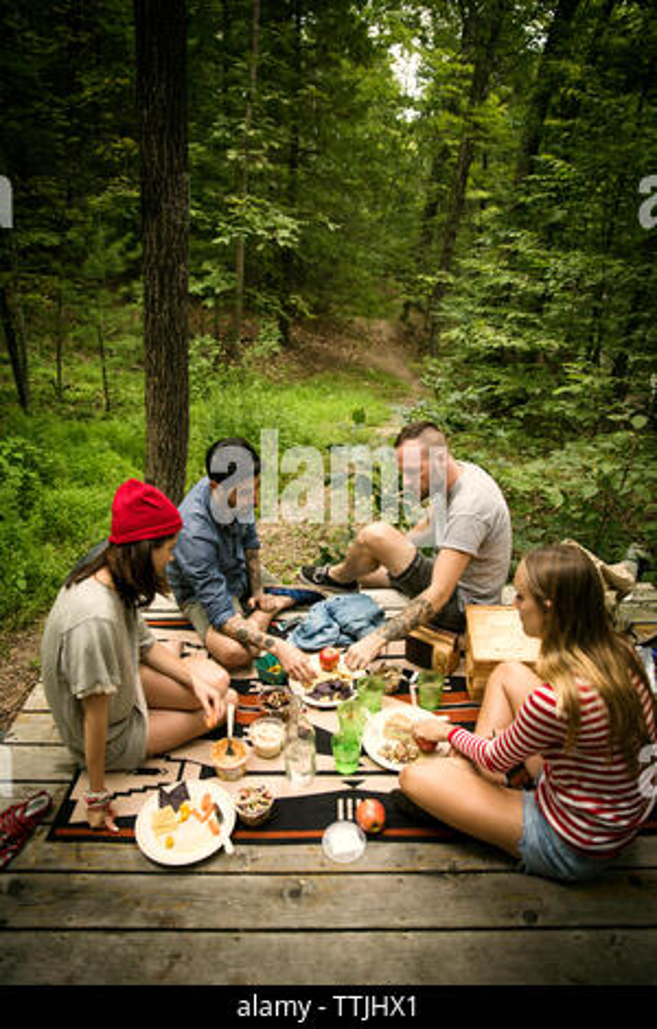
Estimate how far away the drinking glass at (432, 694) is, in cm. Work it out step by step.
Endpoints: (431, 671), (427, 710)
Physical size ~ 20.1 cm
Size in the image = sqrt((431 - 427)**2 + (710 - 671)**2) = 39 px
Focal length ~ 520 px
Distance = focal length * physical size / size in the image = 520 * 20.1 / 39 = 268.0 cm
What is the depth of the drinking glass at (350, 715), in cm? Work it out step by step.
Endpoints: (354, 695), (346, 736)
Physical size ~ 19.4 cm
Size in the image = sqrt((354 - 346)**2 + (736 - 695)**2) = 42 px
Distance = focal length * physical size / size in the image = 520 * 19.4 / 42 = 240.2 cm
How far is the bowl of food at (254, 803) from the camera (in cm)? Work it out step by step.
Endpoints: (254, 784), (254, 827)
Physical size ~ 17.1 cm
Size in the image = 827 - 784 = 43 px
Distance = focal length * physical size / size in the image = 520 * 17.1 / 43 = 206.8 cm
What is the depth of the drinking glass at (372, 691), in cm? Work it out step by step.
Endpoints: (370, 674), (370, 713)
Physical size ~ 19.9 cm
Size in the image = 713 - 674 = 39 px
Distance = focal length * physical size / size in the image = 520 * 19.9 / 39 = 265.3 cm
